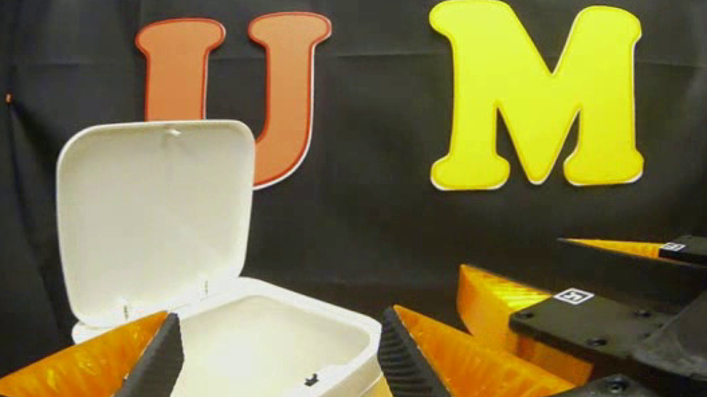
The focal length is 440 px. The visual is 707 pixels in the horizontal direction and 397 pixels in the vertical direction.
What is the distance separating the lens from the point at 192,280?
356 millimetres

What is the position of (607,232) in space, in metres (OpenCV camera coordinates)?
(0.398, 0.075, 0.589)

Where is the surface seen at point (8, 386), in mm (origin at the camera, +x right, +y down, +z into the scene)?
(-83, 60, 73)

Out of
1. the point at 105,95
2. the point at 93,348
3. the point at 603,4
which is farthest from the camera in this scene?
the point at 105,95

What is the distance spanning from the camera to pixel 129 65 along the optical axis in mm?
578

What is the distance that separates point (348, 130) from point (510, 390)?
513 millimetres

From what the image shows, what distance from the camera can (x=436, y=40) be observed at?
1.791 feet

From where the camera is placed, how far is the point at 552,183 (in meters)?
0.574

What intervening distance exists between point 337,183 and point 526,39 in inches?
14.00

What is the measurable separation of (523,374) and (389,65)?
1.725 feet

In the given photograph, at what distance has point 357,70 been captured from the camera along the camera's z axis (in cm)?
56.4

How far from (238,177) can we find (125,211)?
0.114 meters

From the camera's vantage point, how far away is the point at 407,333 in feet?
0.433

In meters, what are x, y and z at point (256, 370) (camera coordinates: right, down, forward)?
(-0.094, 0.211, 0.415)

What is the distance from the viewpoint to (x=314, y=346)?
0.379 metres

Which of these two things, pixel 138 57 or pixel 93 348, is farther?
pixel 138 57

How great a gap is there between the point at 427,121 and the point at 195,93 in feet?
1.111

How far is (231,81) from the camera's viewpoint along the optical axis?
0.577 m

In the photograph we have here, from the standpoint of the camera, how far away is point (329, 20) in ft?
1.824

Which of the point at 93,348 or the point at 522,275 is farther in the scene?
the point at 522,275

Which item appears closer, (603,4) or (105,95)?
(603,4)

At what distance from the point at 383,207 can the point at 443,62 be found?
0.241 metres

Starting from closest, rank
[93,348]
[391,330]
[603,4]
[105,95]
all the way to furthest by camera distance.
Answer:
1. [93,348]
2. [391,330]
3. [603,4]
4. [105,95]
